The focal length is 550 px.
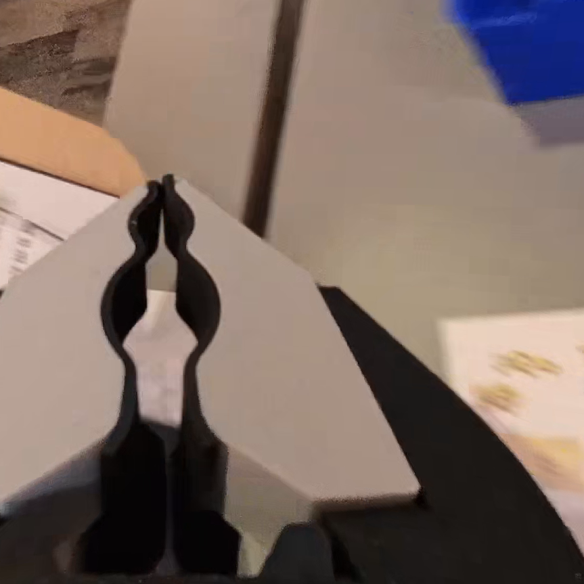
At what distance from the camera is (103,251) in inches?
3.96

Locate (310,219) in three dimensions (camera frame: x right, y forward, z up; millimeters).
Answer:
(9, 360, 49)

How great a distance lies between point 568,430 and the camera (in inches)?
11.39

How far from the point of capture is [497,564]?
67 mm

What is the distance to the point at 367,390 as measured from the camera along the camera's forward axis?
84mm

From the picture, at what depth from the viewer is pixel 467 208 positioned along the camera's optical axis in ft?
1.071

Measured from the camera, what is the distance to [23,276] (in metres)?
0.091

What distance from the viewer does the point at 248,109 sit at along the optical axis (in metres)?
0.396

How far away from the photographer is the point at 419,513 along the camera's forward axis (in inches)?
2.78

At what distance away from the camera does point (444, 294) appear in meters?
0.323
